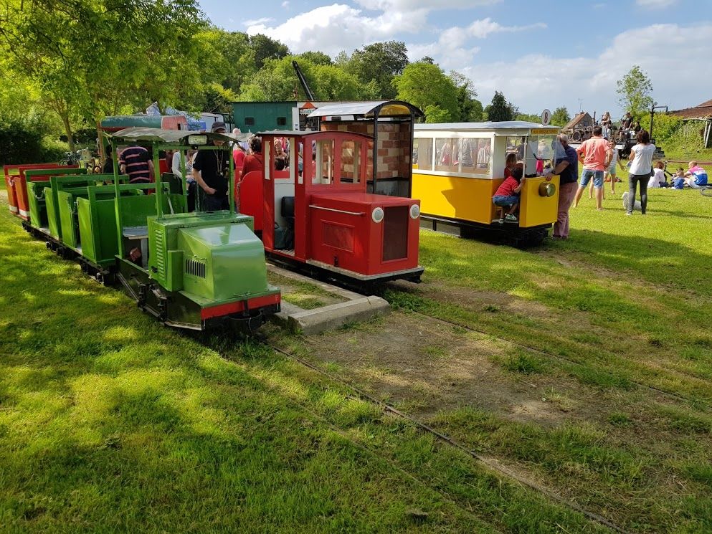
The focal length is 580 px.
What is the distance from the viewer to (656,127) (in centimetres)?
4139

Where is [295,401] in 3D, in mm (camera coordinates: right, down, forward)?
(-498, 1108, 4781)

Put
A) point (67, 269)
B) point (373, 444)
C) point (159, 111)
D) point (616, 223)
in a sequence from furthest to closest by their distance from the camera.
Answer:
point (159, 111) → point (616, 223) → point (67, 269) → point (373, 444)

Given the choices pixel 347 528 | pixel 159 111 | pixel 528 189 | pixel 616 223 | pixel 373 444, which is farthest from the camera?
pixel 159 111

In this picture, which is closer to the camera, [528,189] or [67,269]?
[67,269]

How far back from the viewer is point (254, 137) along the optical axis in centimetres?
931

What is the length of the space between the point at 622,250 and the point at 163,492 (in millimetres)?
9674

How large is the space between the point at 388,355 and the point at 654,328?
3331 mm

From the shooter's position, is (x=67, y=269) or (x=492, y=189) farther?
(x=492, y=189)

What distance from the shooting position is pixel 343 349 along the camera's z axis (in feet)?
19.7

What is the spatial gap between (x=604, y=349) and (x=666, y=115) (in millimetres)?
43299

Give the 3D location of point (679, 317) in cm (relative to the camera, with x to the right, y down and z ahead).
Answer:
(405, 63, 726)

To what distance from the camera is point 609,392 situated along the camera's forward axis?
510cm

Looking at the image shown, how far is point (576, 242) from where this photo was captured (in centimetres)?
1158

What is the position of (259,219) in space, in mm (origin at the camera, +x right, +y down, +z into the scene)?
(-1535, -750, 9179)

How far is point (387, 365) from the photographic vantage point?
18.4 feet

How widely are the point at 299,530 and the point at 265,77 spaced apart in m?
67.4

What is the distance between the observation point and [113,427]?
169 inches

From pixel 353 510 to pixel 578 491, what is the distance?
1469 mm

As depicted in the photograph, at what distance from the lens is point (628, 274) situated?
367 inches

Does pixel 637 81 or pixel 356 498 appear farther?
pixel 637 81

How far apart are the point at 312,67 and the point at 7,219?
2662 inches

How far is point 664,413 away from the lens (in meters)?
4.74
